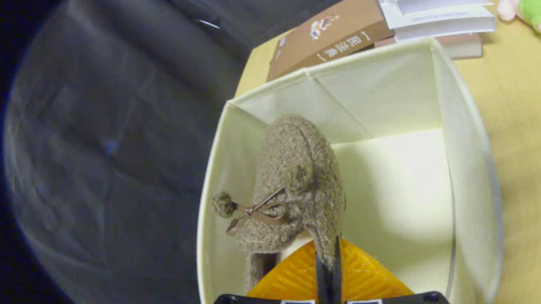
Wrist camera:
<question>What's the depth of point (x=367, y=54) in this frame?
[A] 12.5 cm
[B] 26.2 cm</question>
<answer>A</answer>
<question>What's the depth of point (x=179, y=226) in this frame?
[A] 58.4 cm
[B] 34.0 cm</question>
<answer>A</answer>
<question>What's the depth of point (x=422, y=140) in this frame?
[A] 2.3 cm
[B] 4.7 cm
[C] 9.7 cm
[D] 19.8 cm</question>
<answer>D</answer>
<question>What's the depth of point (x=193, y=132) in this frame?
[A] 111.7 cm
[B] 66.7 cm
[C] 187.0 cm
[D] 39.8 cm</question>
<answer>B</answer>
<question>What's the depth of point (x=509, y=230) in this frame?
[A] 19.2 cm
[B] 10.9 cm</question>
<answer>B</answer>
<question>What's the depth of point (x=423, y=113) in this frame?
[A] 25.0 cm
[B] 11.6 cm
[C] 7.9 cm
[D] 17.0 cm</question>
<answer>D</answer>
